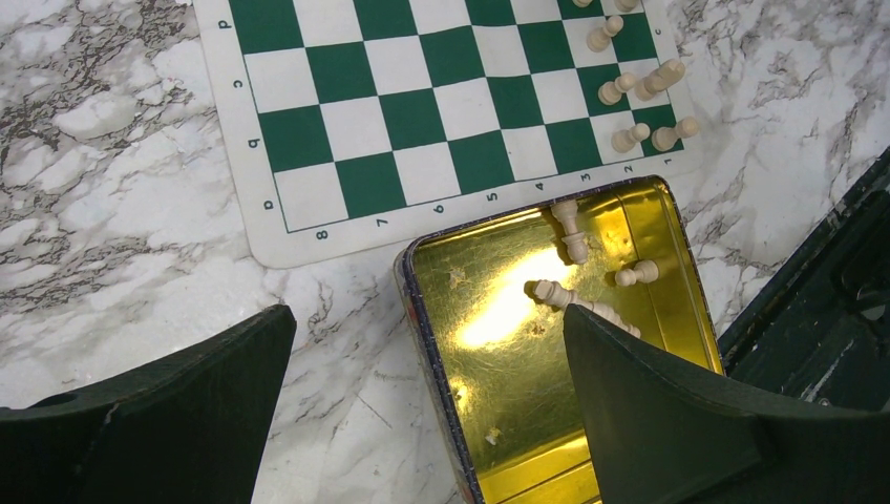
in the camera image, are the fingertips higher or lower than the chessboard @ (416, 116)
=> lower
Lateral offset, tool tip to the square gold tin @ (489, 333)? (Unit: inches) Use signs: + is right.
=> 1.3
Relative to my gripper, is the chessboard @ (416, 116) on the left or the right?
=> left
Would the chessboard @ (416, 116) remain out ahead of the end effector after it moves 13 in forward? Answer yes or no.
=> no
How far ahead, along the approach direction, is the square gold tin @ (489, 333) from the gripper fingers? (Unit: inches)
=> 2.7
